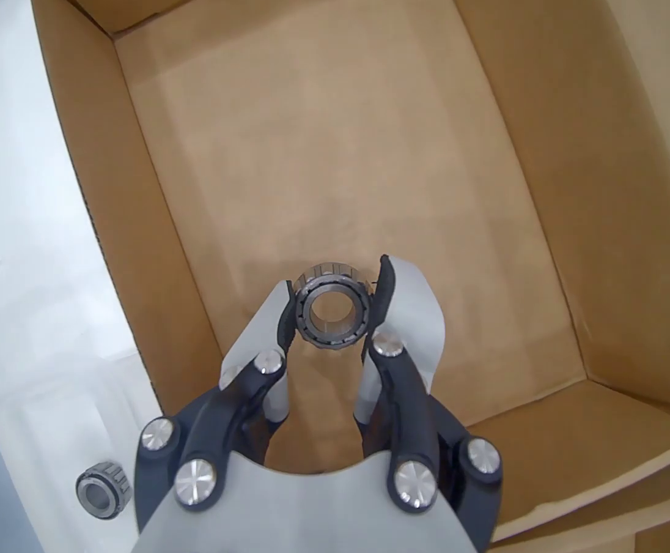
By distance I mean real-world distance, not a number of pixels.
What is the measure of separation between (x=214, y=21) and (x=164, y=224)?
0.124 meters

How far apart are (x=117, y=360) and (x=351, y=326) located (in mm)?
171

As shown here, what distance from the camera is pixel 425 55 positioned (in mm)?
158

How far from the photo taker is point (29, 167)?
0.604 feet

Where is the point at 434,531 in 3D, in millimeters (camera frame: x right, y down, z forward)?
(18, 46, 50)

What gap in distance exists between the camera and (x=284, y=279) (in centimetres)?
16.8

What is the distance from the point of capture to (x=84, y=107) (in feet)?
0.412

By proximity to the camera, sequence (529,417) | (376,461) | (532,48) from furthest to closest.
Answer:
(529,417), (532,48), (376,461)

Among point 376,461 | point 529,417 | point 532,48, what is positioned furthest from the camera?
point 529,417

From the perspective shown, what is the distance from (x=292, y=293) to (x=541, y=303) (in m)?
0.139

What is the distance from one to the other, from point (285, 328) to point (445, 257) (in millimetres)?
102

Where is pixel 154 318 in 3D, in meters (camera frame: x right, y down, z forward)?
(-0.081, 0.019, 0.125)

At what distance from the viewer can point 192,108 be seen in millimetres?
165

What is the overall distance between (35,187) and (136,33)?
0.414 feet

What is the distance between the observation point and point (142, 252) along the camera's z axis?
133 mm

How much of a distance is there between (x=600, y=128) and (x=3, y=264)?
36.5 cm

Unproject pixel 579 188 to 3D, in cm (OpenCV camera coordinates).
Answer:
(11.2, -4.0, 13.2)

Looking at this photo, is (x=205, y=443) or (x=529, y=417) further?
(x=529, y=417)

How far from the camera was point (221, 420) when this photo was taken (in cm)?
6.8

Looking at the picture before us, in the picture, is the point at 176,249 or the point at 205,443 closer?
the point at 205,443

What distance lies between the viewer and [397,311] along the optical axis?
95 mm

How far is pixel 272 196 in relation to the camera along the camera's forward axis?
0.166 meters
